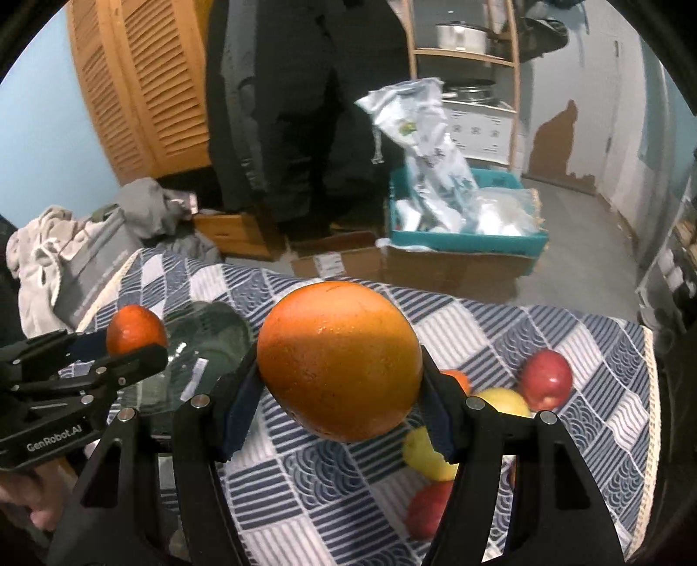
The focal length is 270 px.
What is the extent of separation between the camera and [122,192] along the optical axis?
708 millimetres

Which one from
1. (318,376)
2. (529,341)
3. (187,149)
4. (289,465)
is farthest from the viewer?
(187,149)

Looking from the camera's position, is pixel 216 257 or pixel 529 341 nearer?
pixel 529 341

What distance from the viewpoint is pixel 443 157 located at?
1.800 feet

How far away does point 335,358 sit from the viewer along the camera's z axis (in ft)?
0.261

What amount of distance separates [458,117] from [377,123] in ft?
0.966

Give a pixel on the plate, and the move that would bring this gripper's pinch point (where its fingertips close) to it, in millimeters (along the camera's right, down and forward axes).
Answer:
(205, 348), offset (-208, 69, 249)

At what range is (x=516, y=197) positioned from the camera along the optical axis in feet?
1.420

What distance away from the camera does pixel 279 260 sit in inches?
40.39

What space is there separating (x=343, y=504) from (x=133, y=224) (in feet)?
3.124

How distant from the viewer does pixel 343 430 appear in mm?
83

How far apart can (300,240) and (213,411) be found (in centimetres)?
85.6

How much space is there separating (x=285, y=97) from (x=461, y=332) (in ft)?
1.733

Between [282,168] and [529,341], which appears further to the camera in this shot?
[282,168]

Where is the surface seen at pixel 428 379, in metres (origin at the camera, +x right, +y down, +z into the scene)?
(0.032, 0.035, 0.087)

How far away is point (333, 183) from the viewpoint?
0.660 meters

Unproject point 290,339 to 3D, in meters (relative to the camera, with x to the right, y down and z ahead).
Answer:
(-0.015, 0.019, 0.086)

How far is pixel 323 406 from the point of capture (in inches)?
3.18

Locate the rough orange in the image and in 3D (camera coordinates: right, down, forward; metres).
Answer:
(136, 328), at (-0.122, 0.028, 0.129)
